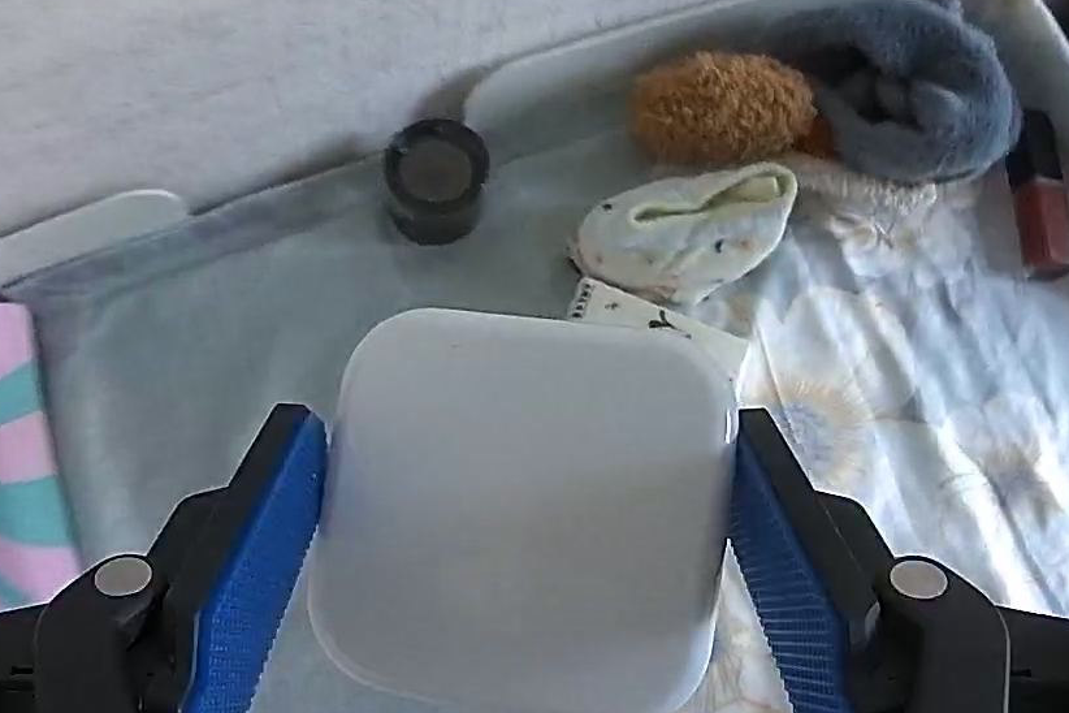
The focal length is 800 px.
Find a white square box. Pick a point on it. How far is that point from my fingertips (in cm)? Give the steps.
Where the fingertips would meet: pixel (516, 485), depth ~ 13.1 cm
White square box: pixel (529, 511), depth ~ 10.8 cm
Forward = object depth - fingertip depth = 10.8 - 13.1 = -2.3 cm
Right of the fingertips ~ 0.2 cm
Down from the fingertips ~ -0.2 cm
Straight-line distance = sqrt(forward**2 + right**2 + down**2) = sqrt((-2.3)**2 + 0.2**2 + (-0.2)**2) = 2.3 cm
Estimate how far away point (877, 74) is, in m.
0.294
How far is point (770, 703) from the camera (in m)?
0.220
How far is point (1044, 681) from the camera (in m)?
0.063
